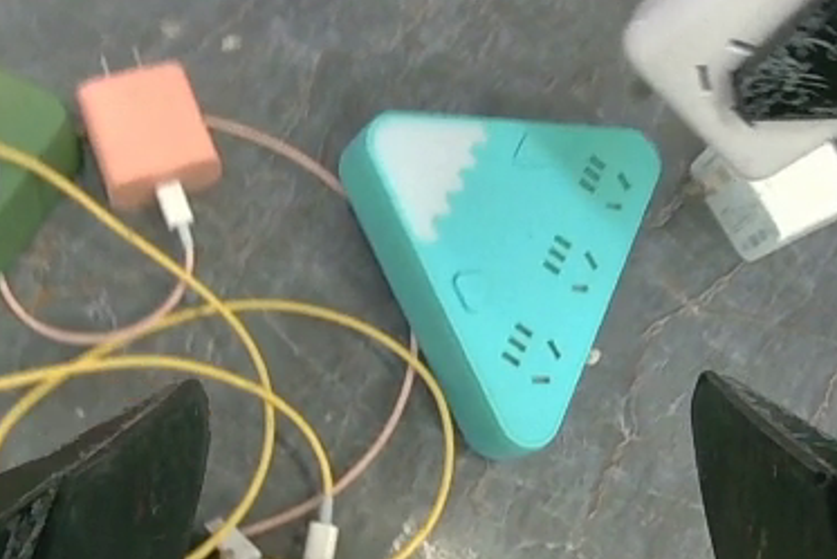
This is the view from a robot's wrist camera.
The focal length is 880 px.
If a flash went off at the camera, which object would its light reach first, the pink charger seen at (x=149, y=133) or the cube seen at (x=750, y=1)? the cube
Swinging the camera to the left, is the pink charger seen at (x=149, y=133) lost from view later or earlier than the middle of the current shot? later
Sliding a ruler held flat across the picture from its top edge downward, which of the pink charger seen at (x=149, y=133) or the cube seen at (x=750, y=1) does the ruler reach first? the cube
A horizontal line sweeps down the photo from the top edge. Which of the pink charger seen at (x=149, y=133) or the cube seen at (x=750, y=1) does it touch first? the cube
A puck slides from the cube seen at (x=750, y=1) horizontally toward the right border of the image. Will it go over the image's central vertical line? no
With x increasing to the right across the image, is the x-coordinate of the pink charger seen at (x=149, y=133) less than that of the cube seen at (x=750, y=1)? yes
